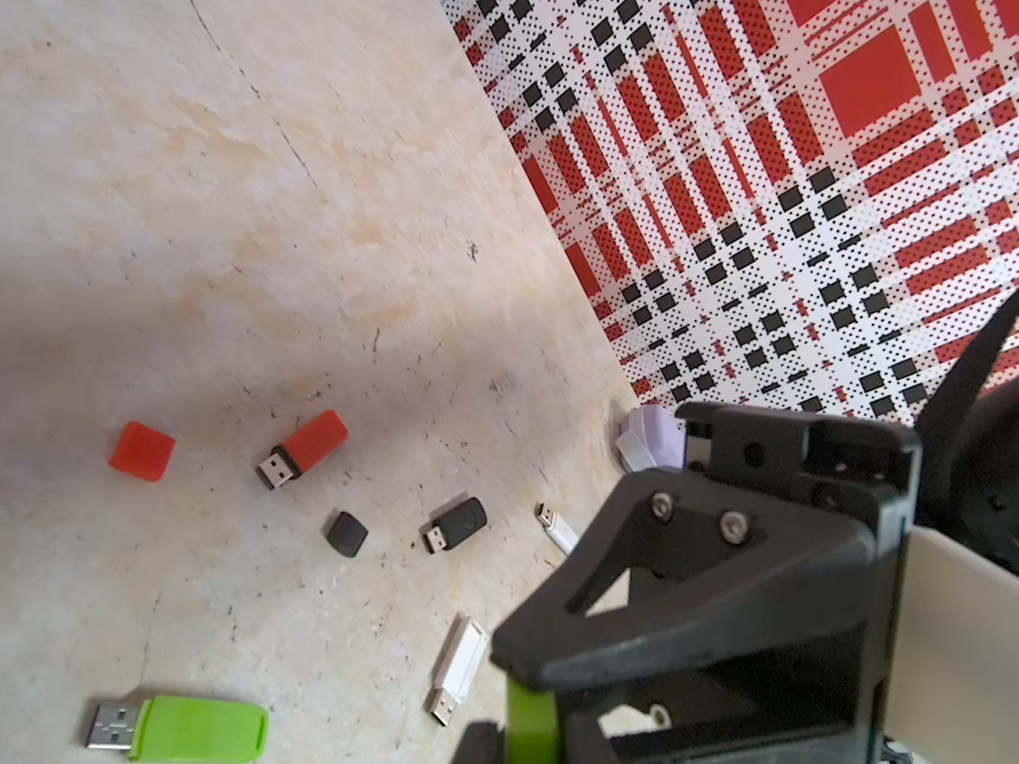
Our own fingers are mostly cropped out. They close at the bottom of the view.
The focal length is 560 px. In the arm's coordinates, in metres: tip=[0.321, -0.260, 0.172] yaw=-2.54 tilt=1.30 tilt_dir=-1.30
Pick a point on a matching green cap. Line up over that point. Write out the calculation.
Matching green cap: at (532, 759)
Going straight down, the gripper lands at: (529, 746)
Error right in the image ≈ -0.002 m
Error up in the image ≈ -0.003 m
Image right, in the arm's axes = (cos(yaw), sin(yaw)) = (cos(-2.54), sin(-2.54)) = (-0.824, -0.566)
Image up, in the arm's axes = (-sin(yaw), cos(yaw)) = (0.566, -0.824)
Move = error right × image right + error up × image up = -0.002 × (-0.824, -0.566) + (-0.003) × (0.566, -0.824) = (0.000, 0.004) m
Target = tip + move = (0.321, -0.260) + (0.000, 0.004) = (0.321, -0.256) m
Length of the move = √(0.000² + 0.004²) = 0.004 m
Lined up to begin with (within 0.02 m)? 0.004 < 0.02, so yes
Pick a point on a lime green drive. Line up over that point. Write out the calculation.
Lime green drive: at (196, 729)
Going straight down, the gripper lands at: (529, 746)
Error right in the image ≈ 0.006 m (measured in the arm's xy plane; from this camera angle, the point appears left of the landing spot)
Error up in the image ≈ 0.025 m
Image right, in the arm's axes = (cos(yaw), sin(yaw)) = (cos(-2.54), sin(-2.54)) = (-0.824, -0.566)
Image up, in the arm's axes = (-sin(yaw), cos(yaw)) = (0.566, -0.824)
Move = error right × image right + error up × image up = 0.006 × (-0.824, -0.566) + 0.025 × (0.566, -0.824) = (0.009, -0.024) m
Target = tip + move = (0.321, -0.260) + (0.009, -0.024) = (0.330, -0.284) m
Length of the move = √(0.009² + (-0.024)²) = 0.026 m
Lined up to begin with (within 0.02 m)? 0.026 ≥ 0.02, so no
